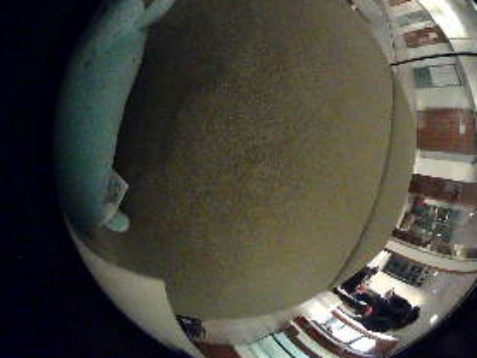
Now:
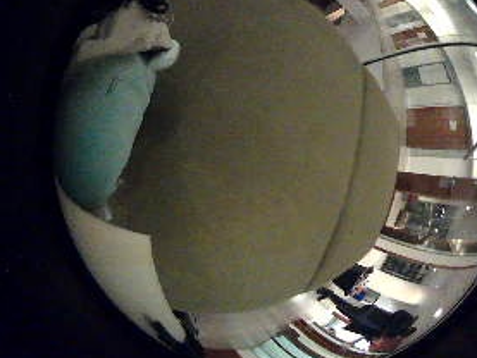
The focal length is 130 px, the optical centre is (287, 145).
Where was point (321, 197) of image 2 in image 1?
[359, 198]
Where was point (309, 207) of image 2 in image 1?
[350, 208]
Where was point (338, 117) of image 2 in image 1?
[376, 119]
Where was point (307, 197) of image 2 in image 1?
[350, 198]
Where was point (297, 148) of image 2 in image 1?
[347, 150]
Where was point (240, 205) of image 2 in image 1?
[296, 211]
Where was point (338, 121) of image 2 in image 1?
[376, 122]
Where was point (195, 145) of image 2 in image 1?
[255, 145]
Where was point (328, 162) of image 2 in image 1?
[368, 164]
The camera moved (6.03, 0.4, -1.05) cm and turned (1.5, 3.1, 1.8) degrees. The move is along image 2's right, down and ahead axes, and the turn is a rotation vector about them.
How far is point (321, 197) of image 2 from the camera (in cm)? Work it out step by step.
Match in image 1: (359, 198)
Lens distortion: too large to triangulate
Depth ≈ 21.6 cm
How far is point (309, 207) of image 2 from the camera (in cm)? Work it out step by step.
Match in image 1: (350, 208)
Lens distortion: too large to triangulate
Depth ≈ 20.1 cm
